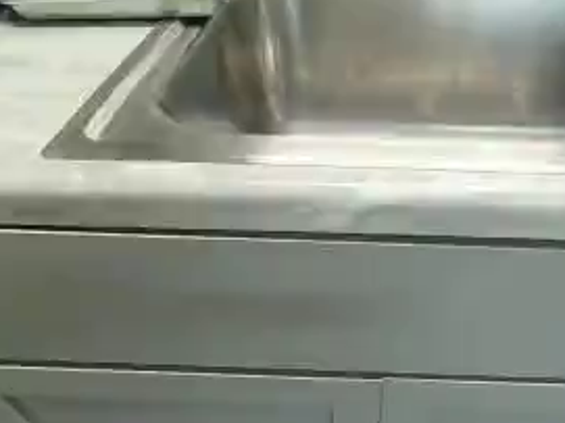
Between the steel sink at (472, 59) and the spot at (5, 332), the nearer to the camera turns out to be the spot at (5, 332).
The segment joining the steel sink at (472, 59) and the spot at (511, 188) has a length of 17.5 in.
The photo places the spot at (176, 284) at a depth of 16.0 in.
The depth at the spot at (511, 188) is 12.8 in.
The camera's distance to the spot at (490, 321) comes out to 15.2 in.
Along the camera's viewing axis, the spot at (203, 236) is 14.6 in out.
From the viewpoint of this photo, the spot at (34, 234) is 15.3 in away.
